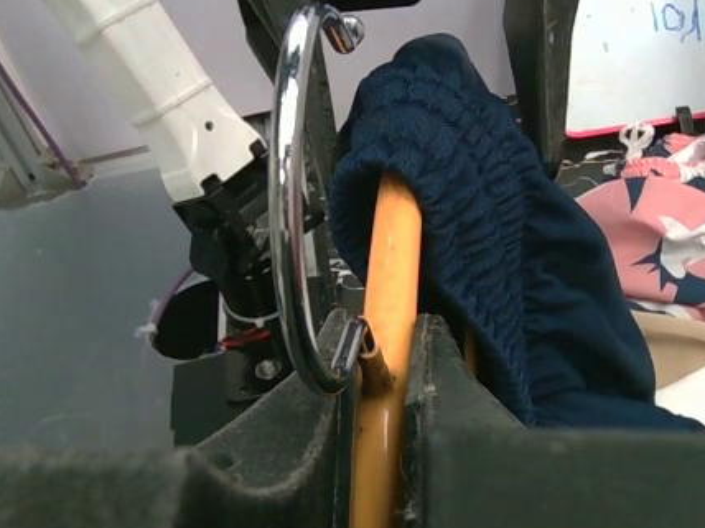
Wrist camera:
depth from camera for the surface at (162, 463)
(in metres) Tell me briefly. Seen from the camera, the surface at (162, 463) lies at a depth of 0.035 m.
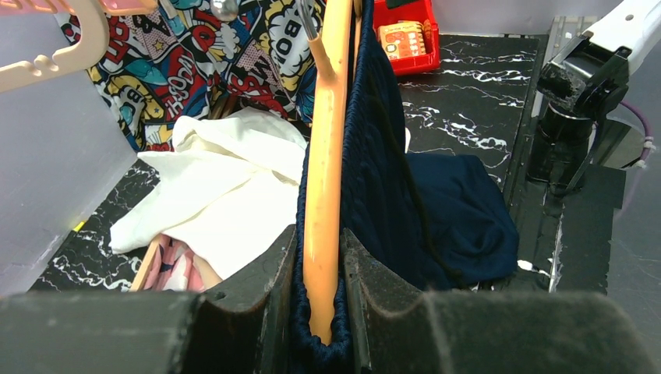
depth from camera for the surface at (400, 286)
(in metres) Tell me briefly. Seen from the camera, the surface at (400, 286) lies at a depth of 0.080 m.
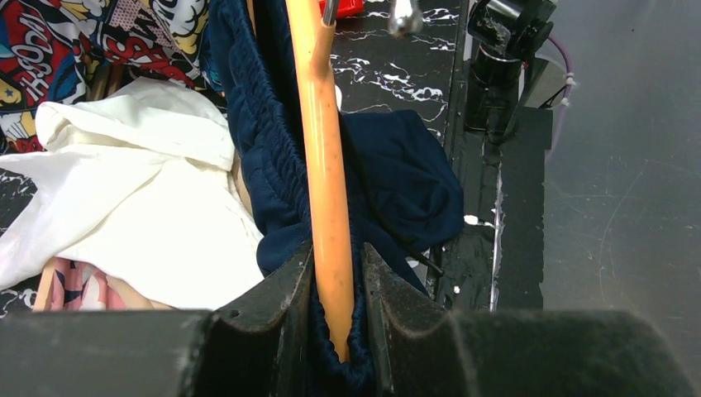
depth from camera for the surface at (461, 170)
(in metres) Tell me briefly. Seen from the camera, the surface at (461, 170) lies at a depth of 0.476 m.
